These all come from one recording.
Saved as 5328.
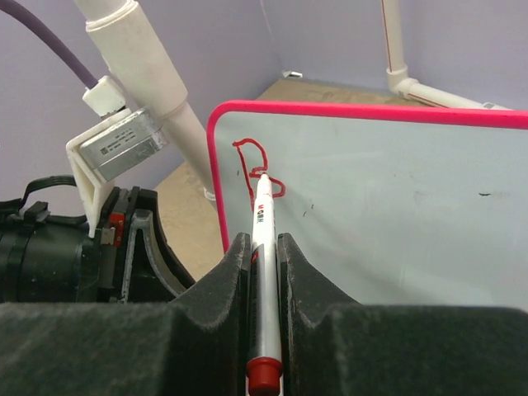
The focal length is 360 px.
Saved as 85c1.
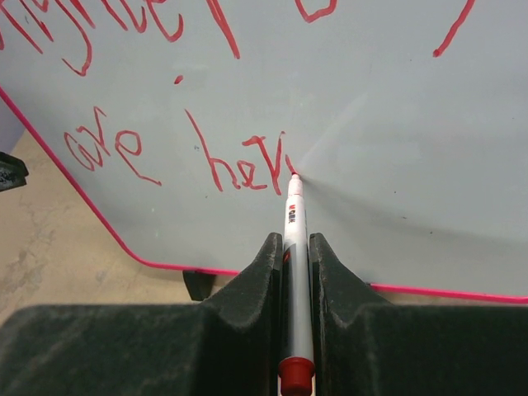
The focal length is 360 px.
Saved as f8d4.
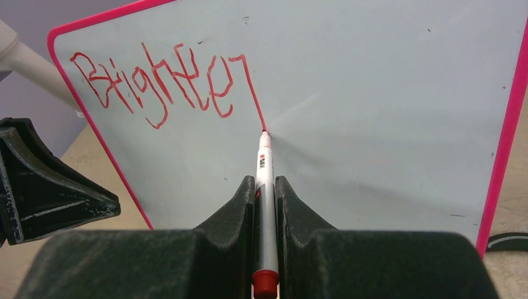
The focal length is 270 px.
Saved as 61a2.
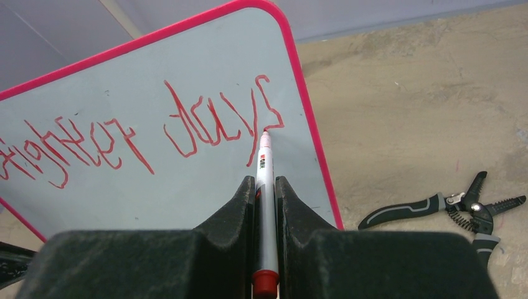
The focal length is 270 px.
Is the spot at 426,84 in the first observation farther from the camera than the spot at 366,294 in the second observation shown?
Yes
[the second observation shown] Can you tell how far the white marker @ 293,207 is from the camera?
17 cm
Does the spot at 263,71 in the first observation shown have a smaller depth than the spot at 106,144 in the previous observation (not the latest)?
No
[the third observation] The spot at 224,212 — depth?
10 cm
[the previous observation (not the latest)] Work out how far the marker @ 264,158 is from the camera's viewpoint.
17 cm
